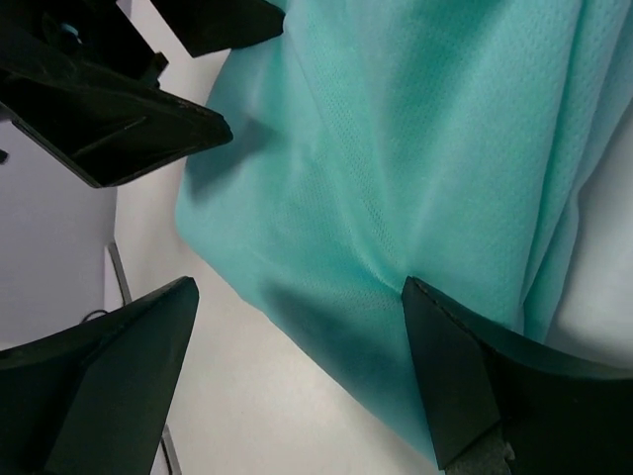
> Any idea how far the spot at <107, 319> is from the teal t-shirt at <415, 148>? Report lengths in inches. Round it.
4 in.
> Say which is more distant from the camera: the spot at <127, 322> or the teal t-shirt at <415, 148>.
The teal t-shirt at <415, 148>.
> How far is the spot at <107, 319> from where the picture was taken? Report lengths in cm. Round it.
10 cm.
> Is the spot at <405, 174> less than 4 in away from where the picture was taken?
No.
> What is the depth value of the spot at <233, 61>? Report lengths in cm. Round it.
25 cm.
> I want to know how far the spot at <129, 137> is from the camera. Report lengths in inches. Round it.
7 in.
